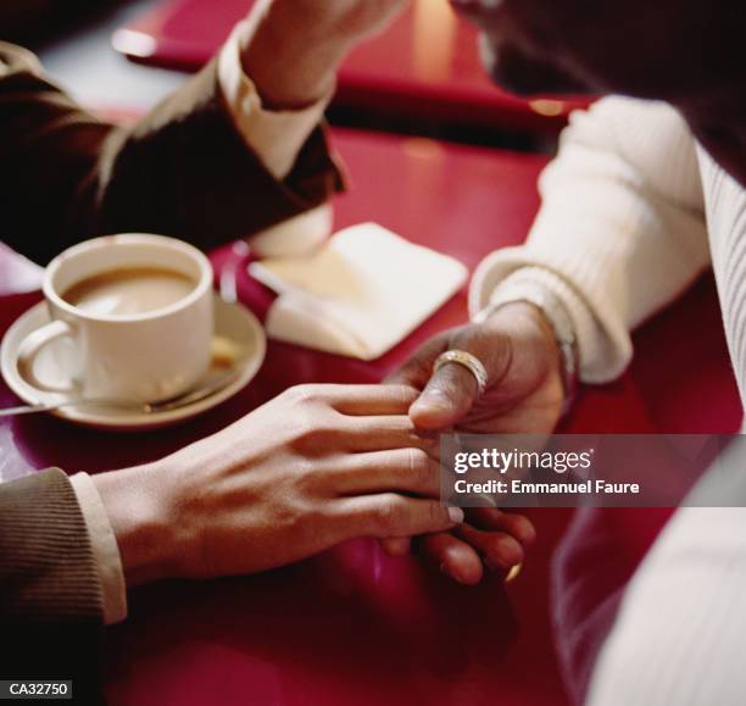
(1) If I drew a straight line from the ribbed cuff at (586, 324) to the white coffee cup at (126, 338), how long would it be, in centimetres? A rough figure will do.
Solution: Approx. 29 cm
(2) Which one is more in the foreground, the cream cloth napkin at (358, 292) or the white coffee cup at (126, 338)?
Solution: The white coffee cup
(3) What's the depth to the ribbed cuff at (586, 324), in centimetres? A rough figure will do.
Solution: Approx. 83 cm
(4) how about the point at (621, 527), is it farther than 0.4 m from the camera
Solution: Yes
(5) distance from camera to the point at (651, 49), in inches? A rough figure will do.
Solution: Approx. 21 in
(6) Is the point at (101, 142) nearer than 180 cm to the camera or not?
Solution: Yes
